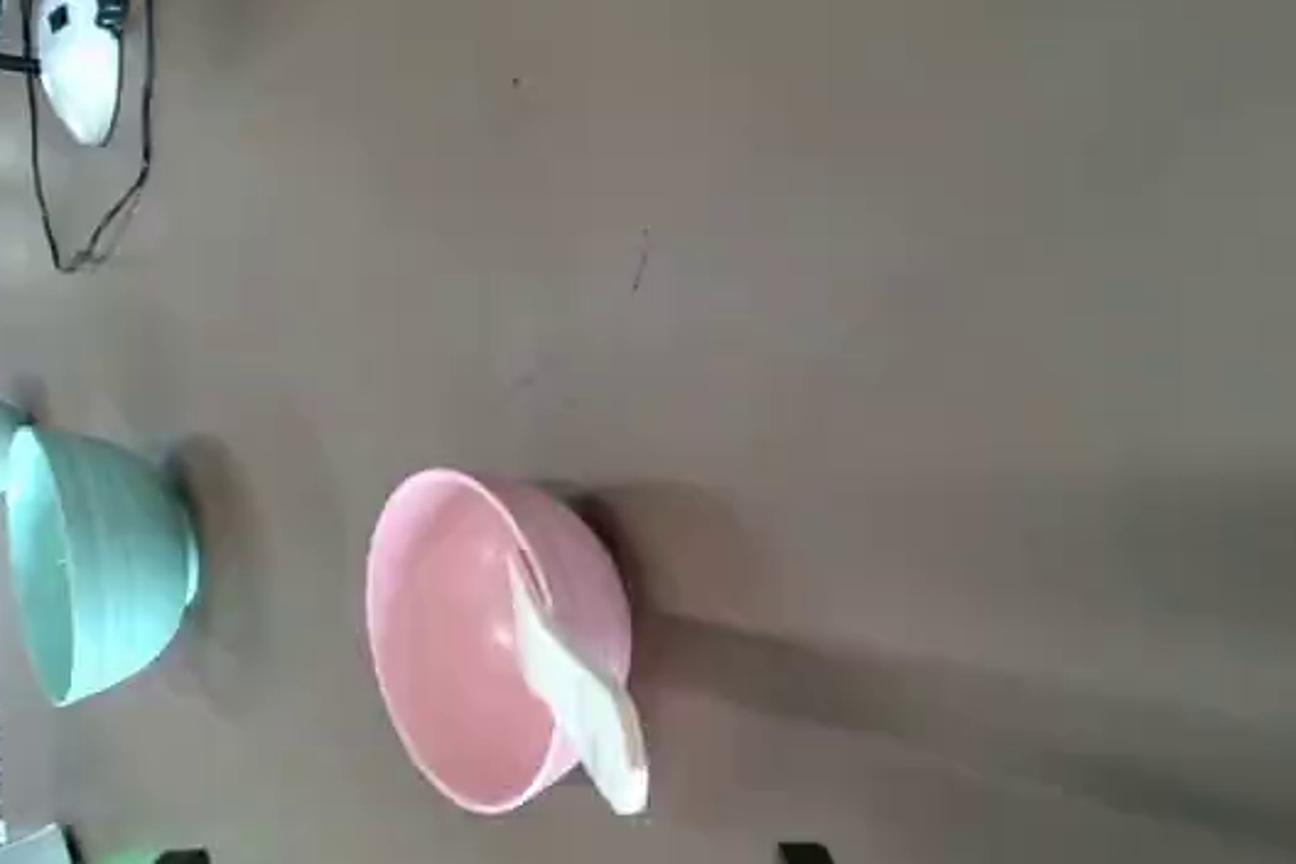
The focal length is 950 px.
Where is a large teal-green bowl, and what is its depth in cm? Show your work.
Pixel: (101, 541)
Edge pixels: (84, 438), (124, 678)
Size in pixels = √((124 − 84)² + (678 − 438)²) = 243 px
Real size ≈ 16.5 cm
Depth = focal length × real size ÷ size in pixels = 950 × 16.5 ÷ 243 = 64.5 cm
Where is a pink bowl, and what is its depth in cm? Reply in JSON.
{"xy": [467, 717], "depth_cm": 36.6}
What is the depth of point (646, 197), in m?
0.313
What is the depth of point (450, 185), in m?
0.399
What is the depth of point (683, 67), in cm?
29.5
